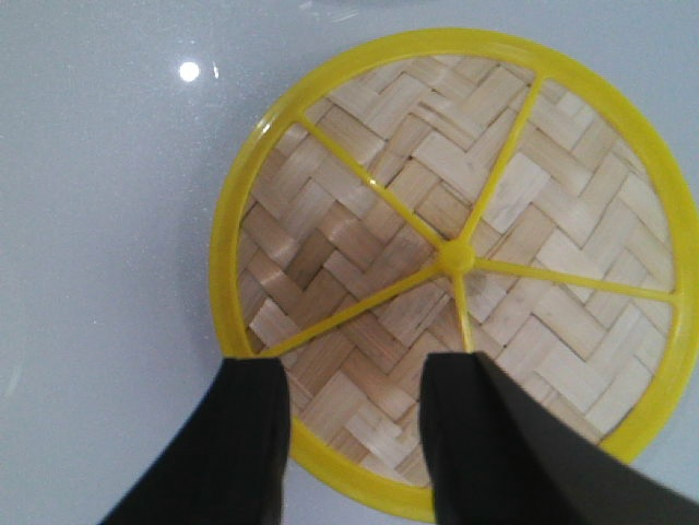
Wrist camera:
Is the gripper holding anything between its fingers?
No, it doesn't appear to be holding anything

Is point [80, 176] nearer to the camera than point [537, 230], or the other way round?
Point [537, 230] is nearer the lens.

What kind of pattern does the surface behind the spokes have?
A woven, basket-like pattern

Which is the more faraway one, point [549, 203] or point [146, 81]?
Point [146, 81] is the more distant one.

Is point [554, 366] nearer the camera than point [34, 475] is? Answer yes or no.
yes

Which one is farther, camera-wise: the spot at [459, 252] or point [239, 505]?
The spot at [459, 252] is deeper.

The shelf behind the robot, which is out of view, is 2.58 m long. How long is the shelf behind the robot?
2.58 m

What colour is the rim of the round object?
Yellow

